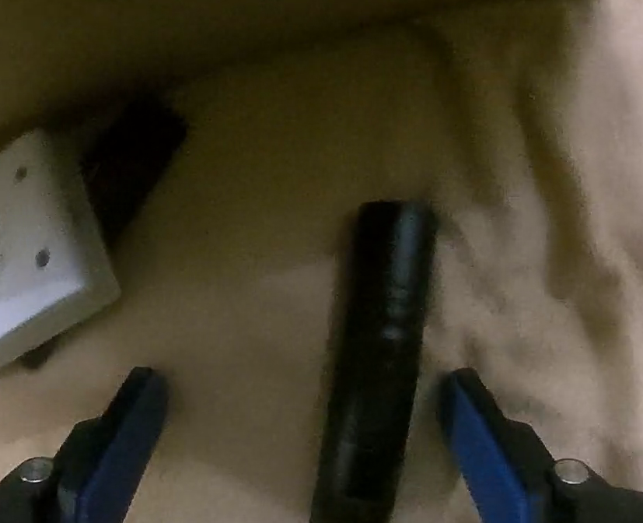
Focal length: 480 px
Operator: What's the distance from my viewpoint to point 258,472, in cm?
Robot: 10.7 cm.
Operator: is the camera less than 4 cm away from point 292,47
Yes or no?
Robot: No.
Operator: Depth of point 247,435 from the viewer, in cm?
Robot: 10.7 cm.
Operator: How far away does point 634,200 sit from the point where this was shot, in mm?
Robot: 103 mm.
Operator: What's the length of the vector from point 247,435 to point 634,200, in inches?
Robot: 4.4 in.
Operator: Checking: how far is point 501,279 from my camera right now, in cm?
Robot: 10.5 cm.
